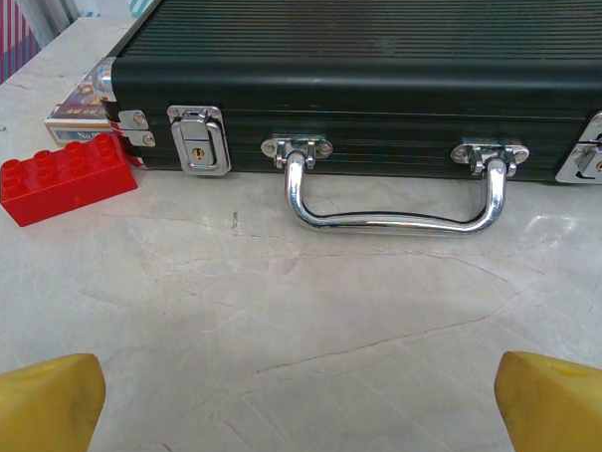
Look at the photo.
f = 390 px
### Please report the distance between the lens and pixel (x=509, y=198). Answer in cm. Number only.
21.1

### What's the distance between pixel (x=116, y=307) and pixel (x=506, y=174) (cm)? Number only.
19.3

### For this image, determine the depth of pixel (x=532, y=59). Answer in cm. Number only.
17.7

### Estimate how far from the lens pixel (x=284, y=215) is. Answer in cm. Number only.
20.6

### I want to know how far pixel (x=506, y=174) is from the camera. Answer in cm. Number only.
18.9

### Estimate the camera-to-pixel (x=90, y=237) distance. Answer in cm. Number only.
20.0

